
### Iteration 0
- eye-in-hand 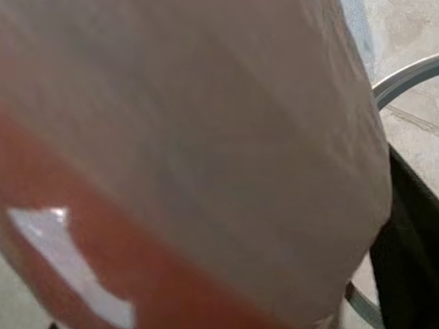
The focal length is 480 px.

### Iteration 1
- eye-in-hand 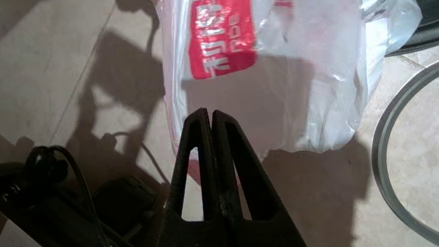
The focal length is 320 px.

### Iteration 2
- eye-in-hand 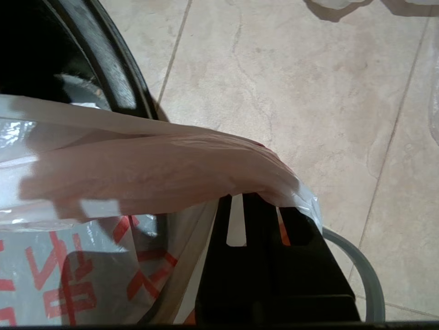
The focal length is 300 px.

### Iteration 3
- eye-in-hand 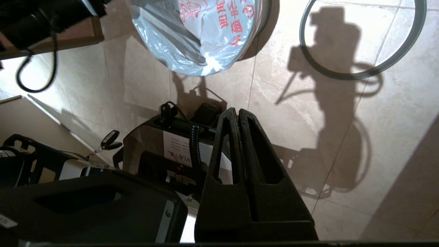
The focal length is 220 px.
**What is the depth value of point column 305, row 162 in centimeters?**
74.4 centimetres

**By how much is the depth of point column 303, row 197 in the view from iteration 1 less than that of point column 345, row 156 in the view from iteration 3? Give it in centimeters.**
20.7 centimetres

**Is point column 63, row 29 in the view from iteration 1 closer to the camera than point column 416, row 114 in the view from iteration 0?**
no

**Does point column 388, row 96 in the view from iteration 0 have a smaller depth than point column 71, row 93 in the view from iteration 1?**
yes

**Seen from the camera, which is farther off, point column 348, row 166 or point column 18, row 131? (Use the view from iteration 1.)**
point column 18, row 131

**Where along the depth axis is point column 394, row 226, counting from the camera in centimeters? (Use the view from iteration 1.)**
45.4 centimetres

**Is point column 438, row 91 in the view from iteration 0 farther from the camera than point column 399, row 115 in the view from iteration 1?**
no

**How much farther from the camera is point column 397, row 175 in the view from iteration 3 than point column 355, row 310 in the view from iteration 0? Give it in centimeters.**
22.5 centimetres

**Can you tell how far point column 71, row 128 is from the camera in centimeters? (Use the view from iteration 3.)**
124.5 centimetres

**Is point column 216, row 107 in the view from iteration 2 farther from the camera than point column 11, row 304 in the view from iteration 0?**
no

